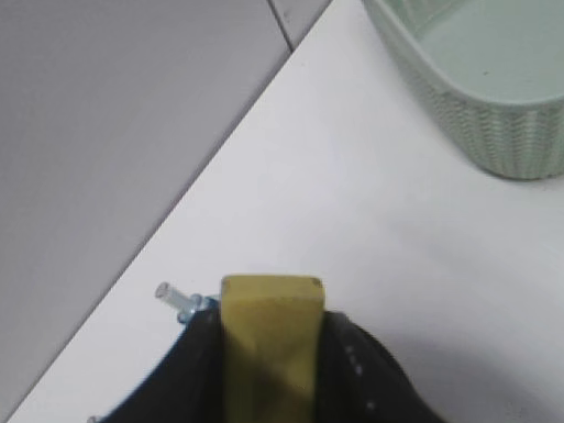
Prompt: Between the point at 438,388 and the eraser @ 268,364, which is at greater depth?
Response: point at 438,388

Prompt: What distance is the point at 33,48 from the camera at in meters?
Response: 0.231

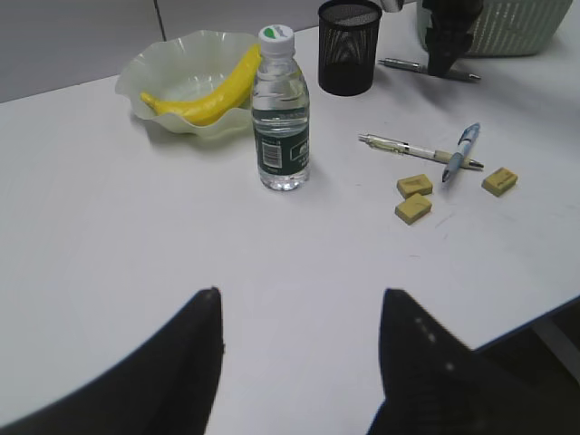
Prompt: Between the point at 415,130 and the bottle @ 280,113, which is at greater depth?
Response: point at 415,130

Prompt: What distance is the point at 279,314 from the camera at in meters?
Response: 0.389

